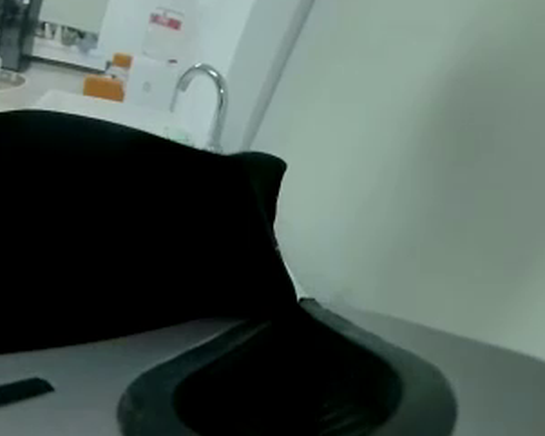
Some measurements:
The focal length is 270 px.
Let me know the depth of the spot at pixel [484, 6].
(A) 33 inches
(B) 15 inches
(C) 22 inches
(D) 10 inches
(D) 10 inches
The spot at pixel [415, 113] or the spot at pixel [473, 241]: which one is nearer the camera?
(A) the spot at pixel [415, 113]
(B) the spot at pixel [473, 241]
(B) the spot at pixel [473, 241]
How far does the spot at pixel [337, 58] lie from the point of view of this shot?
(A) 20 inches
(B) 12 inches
(A) 20 inches
